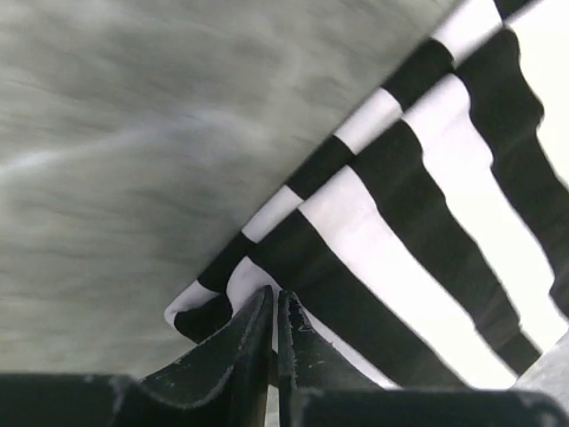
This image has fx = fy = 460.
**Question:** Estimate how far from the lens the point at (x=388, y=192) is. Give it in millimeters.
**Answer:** Approximately 146mm.

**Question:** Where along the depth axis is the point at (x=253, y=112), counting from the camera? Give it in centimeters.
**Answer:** Approximately 12.2cm.

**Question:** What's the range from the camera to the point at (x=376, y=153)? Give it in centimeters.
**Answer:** Approximately 14.0cm.

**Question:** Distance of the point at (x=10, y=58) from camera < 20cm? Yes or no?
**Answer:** Yes.

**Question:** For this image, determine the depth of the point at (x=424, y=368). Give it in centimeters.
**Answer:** Approximately 19.2cm.

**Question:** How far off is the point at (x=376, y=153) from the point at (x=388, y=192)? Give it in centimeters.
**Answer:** Approximately 1.4cm.

